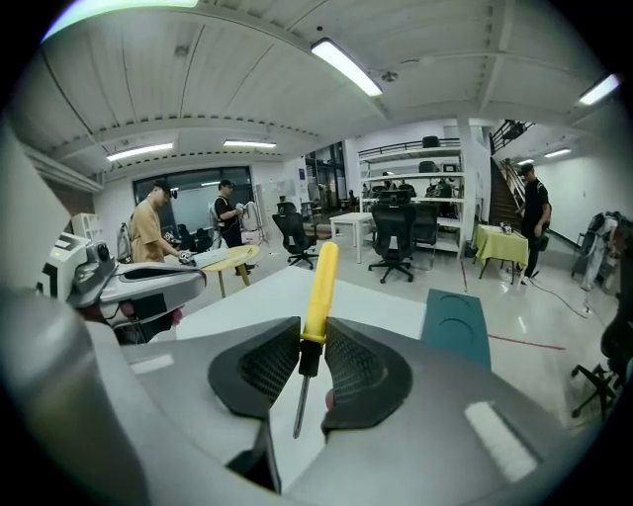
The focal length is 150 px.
[request] Please report the distance between the lens and the screwdriver at column 319, row 288. I need it in feet.
[reply] 0.4 ft
[request] Where along the depth axis is the point at column 287, row 190, counting from the camera in feet?
[reply] 16.9 ft
[request] Which sits in front relative to the camera, the point at column 244, row 164 or the point at column 409, row 230?
[reply] the point at column 409, row 230
[request] Does the point at column 429, row 154 or the point at column 252, row 198 sit farther from the camera?
[reply] the point at column 252, row 198
[request] Camera distance of the point at column 415, row 273 in feet?
[reply] 6.4 ft
[request] Where along the depth axis is the point at column 204, row 160, counting from the camera in feet?
[reply] 11.5 ft
